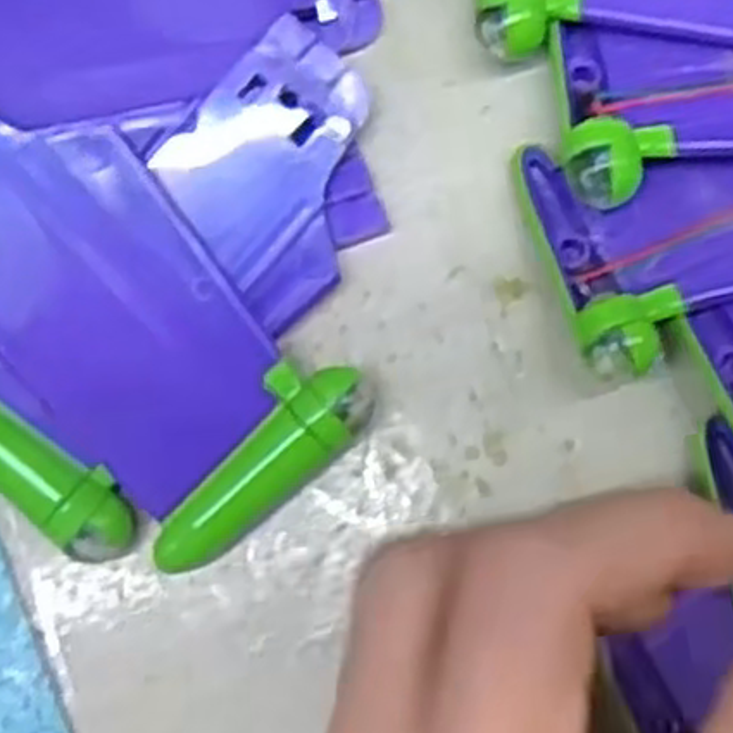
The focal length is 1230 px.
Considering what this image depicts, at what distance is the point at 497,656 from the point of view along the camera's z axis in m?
0.15

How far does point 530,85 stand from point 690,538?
87 mm

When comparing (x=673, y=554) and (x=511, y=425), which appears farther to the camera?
(x=511, y=425)

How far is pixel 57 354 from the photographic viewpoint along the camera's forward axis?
0.669 feet

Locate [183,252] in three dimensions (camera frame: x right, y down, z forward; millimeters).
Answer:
(-30, -19, 203)

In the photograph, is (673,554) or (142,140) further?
(142,140)

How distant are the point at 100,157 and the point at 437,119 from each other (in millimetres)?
59

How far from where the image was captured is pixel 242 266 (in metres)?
0.21

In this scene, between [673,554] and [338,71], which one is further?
[338,71]

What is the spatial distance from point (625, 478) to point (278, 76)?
0.09 m

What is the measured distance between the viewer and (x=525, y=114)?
0.21 meters

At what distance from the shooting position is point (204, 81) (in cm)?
20.8

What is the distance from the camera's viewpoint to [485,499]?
8.25 inches

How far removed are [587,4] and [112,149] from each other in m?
0.08

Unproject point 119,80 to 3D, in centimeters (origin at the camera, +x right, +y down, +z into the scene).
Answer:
(-4.2, -4.8, 20.7)

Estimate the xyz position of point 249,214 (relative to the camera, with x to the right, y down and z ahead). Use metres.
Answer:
(-0.020, -0.026, 0.208)

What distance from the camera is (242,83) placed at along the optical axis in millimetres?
208

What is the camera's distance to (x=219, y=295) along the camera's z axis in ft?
0.67

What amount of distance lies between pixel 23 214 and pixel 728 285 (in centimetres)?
11.5

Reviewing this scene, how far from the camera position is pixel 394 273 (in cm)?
21.5

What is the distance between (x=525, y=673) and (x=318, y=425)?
63mm
